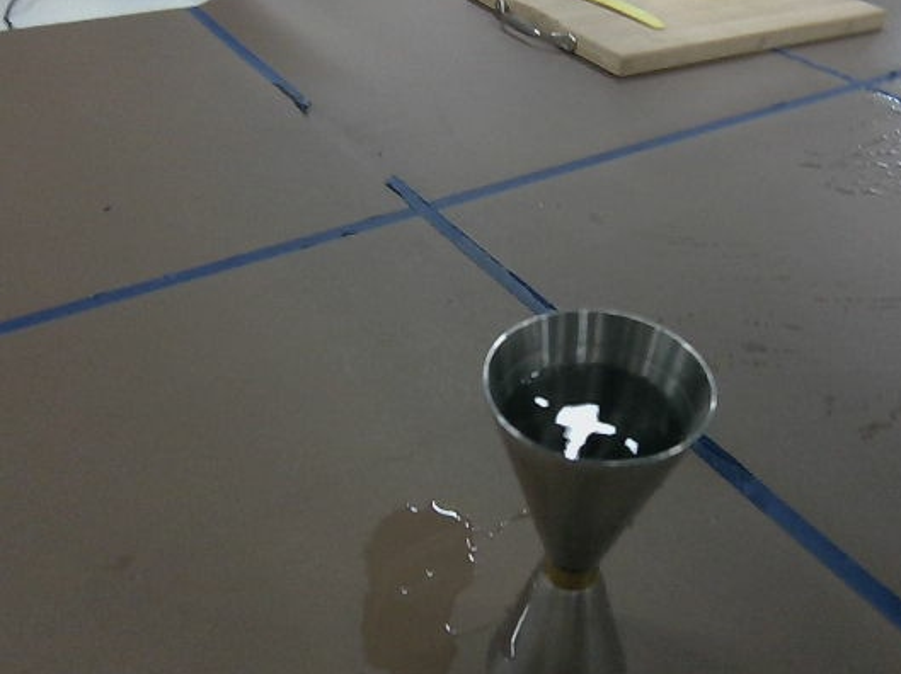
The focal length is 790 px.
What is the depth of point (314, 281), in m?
0.381
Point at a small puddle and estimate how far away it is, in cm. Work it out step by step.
Location: (411, 594)
Edges: (367, 585), (453, 605)
Size in the image = sqrt((453 - 367)**2 + (605 - 585)**2) = 88 px
True size ~ 2.9 cm
Distance = focal length * true size / size in the image = 790 * 2.9 / 88 = 26.0 cm
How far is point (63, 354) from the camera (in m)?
0.331
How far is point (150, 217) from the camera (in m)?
0.416
